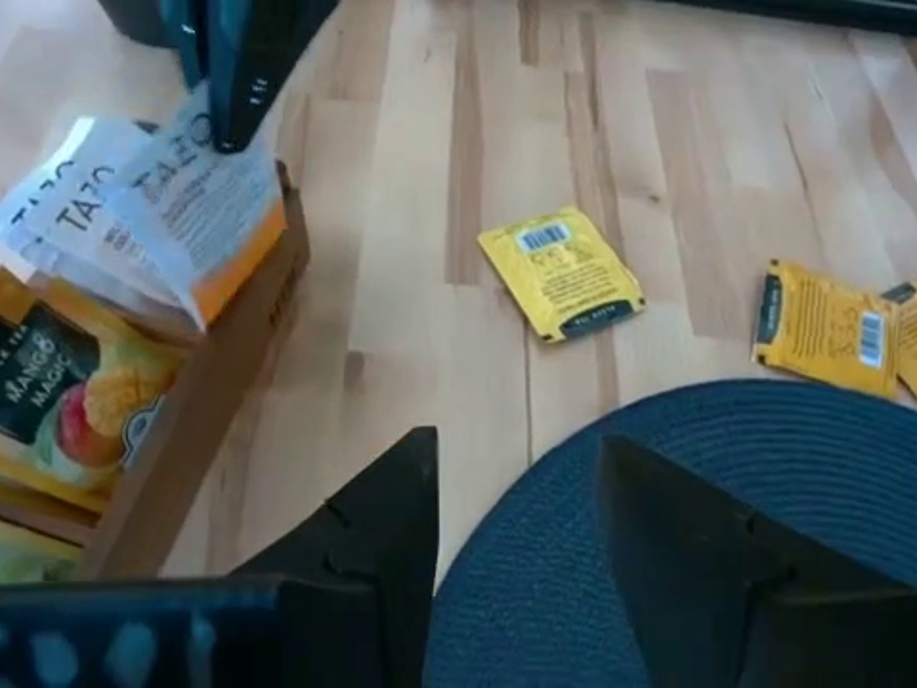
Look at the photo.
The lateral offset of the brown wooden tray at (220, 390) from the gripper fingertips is 4.4 inches left.
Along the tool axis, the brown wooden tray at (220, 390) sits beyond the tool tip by 5.3 inches.
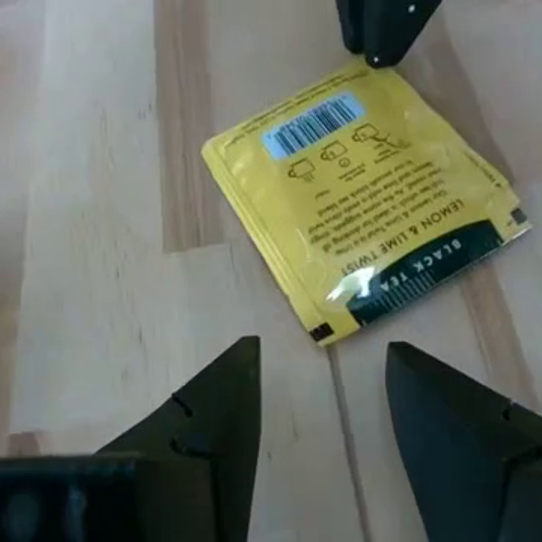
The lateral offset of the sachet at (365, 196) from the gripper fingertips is 0.4 inches right.
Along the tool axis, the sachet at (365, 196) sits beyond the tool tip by 1.3 inches.
